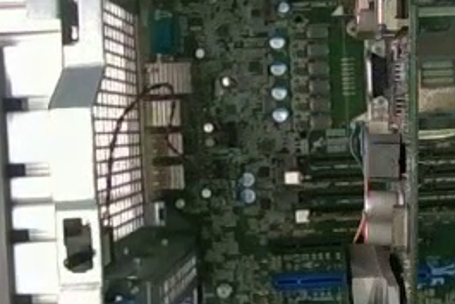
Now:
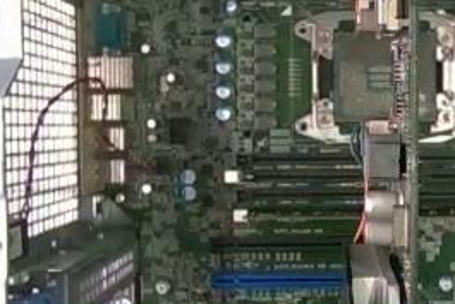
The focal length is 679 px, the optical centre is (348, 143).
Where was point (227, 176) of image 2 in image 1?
[287, 177]
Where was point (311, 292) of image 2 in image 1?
hidden
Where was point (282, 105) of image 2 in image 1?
[337, 105]
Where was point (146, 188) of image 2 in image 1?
[206, 192]
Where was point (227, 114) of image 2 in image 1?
[284, 115]
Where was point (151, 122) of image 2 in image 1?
[208, 127]
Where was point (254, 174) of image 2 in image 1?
[312, 174]
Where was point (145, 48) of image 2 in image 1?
[199, 53]
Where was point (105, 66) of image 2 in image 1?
[163, 72]
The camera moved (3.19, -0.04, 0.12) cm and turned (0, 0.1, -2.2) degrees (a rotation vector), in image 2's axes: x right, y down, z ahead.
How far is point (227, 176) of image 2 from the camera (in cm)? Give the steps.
Match in image 1: (287, 177)
Lens distortion: small
With the camera's turn undone = (287, 177) rotated by (0, -0.1, 2.2) degrees = (285, 175)
Shift in x = 285 − 227 = 58 px
Pixels from centre = 285 − 348 = -63 px
Depth = (focal length × move right − pixels from centre × move ahead) ÷ shift = (679 × 3.19 − (-63) × 0.12) ÷ 58 = (2166.01 − (-7.56)) ÷ 58 = 2173.57 ÷ 58 = 37.5 cm
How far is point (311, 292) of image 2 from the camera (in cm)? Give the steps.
Match in image 1: hidden, so can't triangulate
Depth by eye ≈ 39.3 cm
